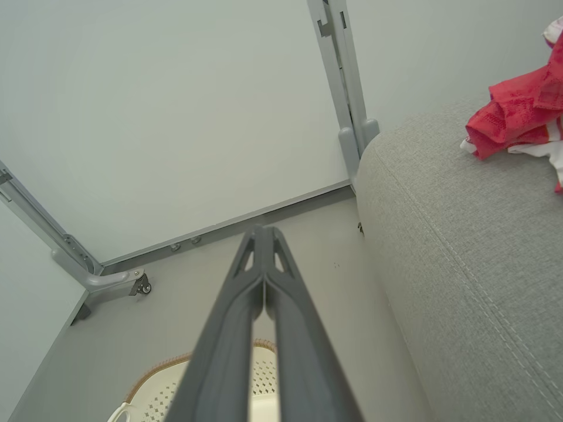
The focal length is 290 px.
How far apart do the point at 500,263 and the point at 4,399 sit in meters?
0.950

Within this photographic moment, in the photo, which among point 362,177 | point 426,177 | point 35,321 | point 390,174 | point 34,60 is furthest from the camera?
point 35,321

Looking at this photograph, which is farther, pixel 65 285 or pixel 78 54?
pixel 65 285

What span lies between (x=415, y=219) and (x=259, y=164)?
0.567 m

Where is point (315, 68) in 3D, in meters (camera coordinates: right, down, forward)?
(0.082, -0.349, 0.712)

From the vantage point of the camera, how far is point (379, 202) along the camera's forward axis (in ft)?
1.348

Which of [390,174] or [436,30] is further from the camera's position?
[436,30]

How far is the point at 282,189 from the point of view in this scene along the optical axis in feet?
2.906

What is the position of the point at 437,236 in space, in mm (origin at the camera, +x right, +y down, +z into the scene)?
(151, 25, 294)

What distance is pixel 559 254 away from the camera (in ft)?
0.708

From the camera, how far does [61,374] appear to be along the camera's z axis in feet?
2.471

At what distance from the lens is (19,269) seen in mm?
689

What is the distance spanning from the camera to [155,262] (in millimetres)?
1029

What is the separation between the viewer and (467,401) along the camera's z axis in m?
0.239

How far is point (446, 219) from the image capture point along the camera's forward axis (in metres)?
0.296

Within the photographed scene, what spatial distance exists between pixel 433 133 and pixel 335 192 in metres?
0.580

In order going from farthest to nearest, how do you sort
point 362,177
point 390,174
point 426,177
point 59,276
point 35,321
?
1. point 59,276
2. point 35,321
3. point 362,177
4. point 390,174
5. point 426,177

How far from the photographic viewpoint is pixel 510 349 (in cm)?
20.6

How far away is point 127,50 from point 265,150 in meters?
0.422

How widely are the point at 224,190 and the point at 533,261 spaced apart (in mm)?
748

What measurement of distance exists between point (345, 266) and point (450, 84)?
0.529 meters

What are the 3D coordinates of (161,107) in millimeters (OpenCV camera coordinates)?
(-314, -272, 723)
